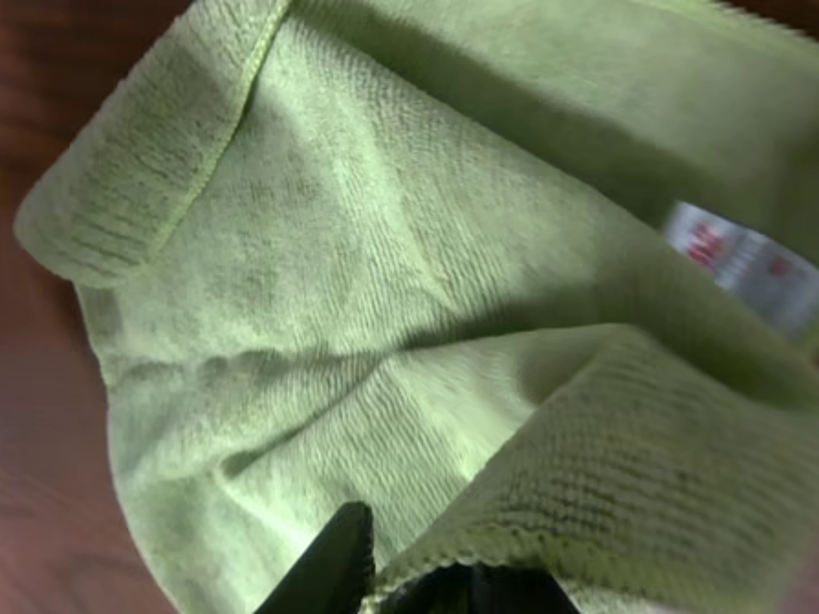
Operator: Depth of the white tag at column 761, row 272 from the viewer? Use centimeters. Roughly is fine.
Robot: 13
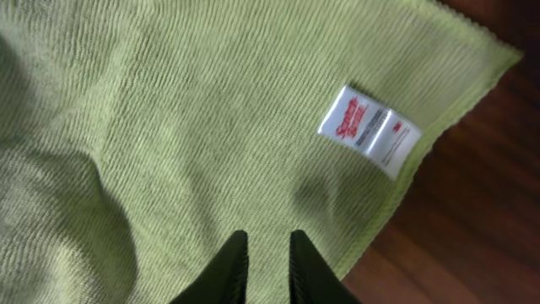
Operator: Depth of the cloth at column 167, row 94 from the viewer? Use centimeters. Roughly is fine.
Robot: 13
